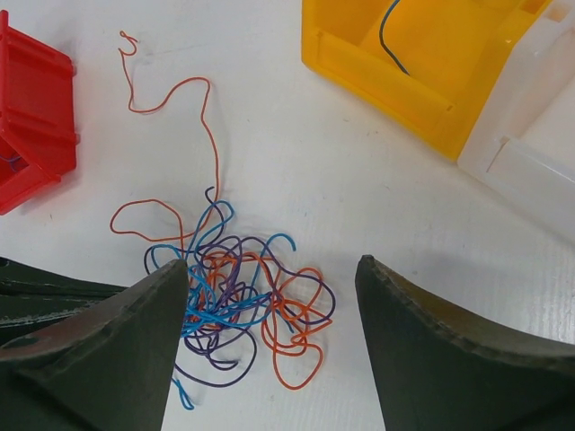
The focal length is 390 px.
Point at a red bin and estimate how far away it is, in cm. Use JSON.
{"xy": [12, 136], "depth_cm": 35.8}
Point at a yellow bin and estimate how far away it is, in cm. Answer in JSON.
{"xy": [450, 38], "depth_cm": 23.6}
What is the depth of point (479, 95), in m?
0.171
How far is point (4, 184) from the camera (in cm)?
40.8
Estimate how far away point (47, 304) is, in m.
0.193
